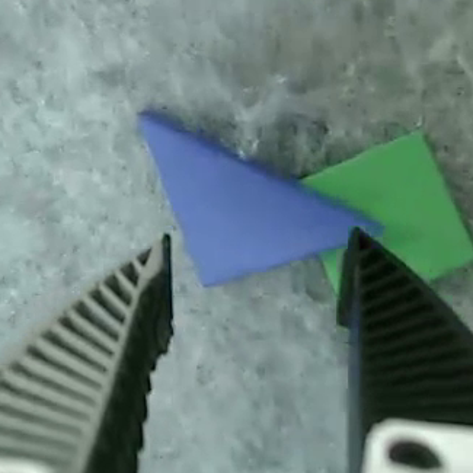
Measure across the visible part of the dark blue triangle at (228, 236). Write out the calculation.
True span ≈ 3.5 cm
Opposite edges: (205, 285), (263, 167)
Span in pixels = √((263 - 205)² + (285 - 167)²) = 131 px
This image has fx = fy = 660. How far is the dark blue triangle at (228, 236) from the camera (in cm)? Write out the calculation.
Depth = focal length · true span / span in pixels = 660 · 3.5 / 131 = 17.6 cm
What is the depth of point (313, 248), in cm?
16.1
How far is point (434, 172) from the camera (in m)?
0.163
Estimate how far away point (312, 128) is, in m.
0.175
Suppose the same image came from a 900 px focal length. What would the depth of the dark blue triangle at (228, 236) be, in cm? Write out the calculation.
Depth = focal length · true span / span in pixels = 900 · 3.5 / 131 = 24.0 cm
